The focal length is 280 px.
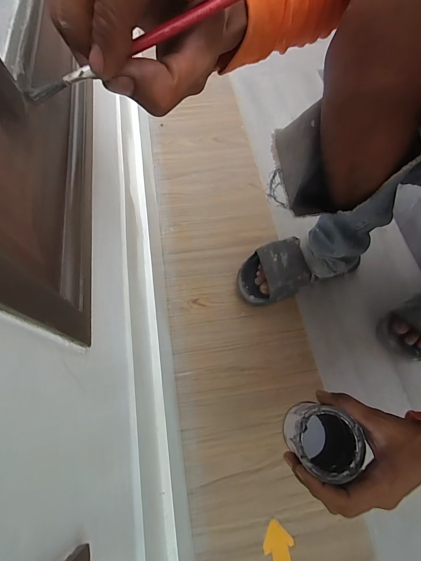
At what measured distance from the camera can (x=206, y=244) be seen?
66.7 centimetres

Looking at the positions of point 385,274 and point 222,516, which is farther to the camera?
point 385,274

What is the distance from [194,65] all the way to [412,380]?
2.054 ft

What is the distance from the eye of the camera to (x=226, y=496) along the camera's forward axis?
1.518ft

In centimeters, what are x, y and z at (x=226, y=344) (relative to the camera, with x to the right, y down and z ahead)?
(3.3, 13.1, 56.8)

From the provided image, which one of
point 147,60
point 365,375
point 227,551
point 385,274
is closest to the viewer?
point 147,60

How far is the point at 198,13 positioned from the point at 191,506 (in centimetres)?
60.4

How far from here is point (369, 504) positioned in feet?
0.788

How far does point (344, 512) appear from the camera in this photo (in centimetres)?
24.2

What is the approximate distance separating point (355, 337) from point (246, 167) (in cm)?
50.5

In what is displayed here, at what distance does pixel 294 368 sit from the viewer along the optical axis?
1.773ft

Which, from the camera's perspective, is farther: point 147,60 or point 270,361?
point 270,361

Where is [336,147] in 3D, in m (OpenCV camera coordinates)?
(0.143, -0.151, 0.315)

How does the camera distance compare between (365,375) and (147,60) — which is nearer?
(147,60)

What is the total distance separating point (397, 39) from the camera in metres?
0.198

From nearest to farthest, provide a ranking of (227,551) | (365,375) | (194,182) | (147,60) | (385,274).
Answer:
1. (147,60)
2. (227,551)
3. (365,375)
4. (385,274)
5. (194,182)

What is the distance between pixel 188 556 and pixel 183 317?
380 millimetres

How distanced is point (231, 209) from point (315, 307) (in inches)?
12.47

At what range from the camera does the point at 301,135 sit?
35.8 centimetres

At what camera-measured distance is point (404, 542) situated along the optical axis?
440mm

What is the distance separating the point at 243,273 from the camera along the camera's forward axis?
598 mm

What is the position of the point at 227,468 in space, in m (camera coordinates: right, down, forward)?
(0.029, 0.325, 0.478)

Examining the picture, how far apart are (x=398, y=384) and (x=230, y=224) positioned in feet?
1.590
